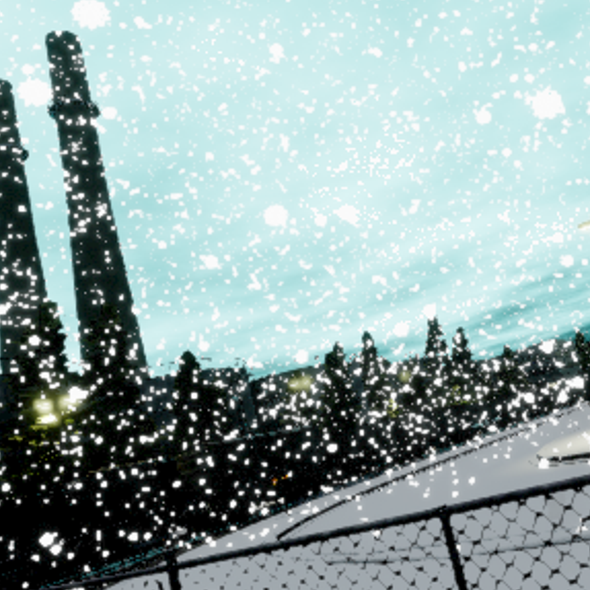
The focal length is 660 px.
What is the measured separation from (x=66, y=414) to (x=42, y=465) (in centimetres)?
316

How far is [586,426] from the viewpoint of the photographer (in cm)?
3736

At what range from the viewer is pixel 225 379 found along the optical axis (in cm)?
6754

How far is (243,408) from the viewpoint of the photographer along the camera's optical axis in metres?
69.0

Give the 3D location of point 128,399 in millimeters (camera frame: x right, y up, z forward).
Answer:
(-10898, -7310, 49524)

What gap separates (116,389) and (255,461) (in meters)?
12.1

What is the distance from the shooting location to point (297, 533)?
2863 centimetres

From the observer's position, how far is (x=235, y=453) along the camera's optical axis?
135 ft

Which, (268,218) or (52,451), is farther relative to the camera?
(52,451)

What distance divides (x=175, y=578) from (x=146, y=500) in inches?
1519

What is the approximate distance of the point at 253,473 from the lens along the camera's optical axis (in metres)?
42.0

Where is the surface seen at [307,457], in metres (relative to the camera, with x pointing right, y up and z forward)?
(1.24, -11.36, 46.95)

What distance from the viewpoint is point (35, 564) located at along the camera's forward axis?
33.1 m

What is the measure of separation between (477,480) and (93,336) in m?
31.3

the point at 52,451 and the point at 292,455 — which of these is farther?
the point at 292,455

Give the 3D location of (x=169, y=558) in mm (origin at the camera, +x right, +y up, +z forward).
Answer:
(-659, -1494, 4012)

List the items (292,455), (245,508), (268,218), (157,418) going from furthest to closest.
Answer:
(157,418)
(292,455)
(245,508)
(268,218)

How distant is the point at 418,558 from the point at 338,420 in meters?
61.1

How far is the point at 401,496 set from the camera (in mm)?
31450

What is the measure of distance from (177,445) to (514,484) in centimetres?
4080

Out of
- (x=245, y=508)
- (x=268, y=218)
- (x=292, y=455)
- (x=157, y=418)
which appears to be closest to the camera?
(x=268, y=218)

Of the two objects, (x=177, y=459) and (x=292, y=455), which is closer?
(x=177, y=459)

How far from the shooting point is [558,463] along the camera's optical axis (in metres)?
24.3
